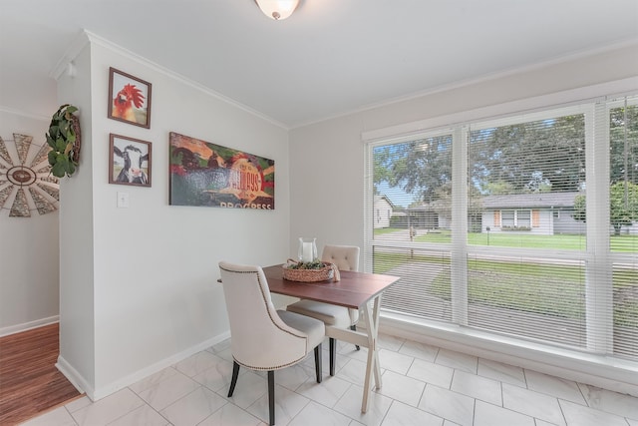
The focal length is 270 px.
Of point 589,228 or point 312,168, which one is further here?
point 312,168

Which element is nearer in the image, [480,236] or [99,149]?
[99,149]

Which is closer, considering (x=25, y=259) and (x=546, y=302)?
(x=546, y=302)

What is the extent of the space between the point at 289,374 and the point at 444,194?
209 centimetres

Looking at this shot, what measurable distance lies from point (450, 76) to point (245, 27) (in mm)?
1728

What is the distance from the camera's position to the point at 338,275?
199 cm

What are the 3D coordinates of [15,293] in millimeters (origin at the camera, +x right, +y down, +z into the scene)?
(-3248, 864, 2855)

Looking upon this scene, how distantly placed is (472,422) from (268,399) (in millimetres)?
1242

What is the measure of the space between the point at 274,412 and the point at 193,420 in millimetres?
490

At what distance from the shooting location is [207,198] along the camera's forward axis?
2.53 metres

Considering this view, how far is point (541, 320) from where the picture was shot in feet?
7.14

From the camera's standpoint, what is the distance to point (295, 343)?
5.36ft

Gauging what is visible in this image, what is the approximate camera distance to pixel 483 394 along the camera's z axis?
185cm

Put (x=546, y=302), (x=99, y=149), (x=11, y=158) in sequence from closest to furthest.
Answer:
1. (x=99, y=149)
2. (x=546, y=302)
3. (x=11, y=158)

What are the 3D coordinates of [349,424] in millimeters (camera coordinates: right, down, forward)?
(179, 1246, 1573)

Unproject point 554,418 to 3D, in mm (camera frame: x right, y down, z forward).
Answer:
(1443, 1256, 1633)

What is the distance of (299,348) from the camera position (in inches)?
65.1

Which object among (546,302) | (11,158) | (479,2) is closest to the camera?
(479,2)

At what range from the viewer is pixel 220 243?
8.76 ft

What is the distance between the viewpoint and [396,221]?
2.84 metres

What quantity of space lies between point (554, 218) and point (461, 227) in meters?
0.67

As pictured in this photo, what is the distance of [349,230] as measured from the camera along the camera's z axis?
3.08 m

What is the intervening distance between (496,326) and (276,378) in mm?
1921
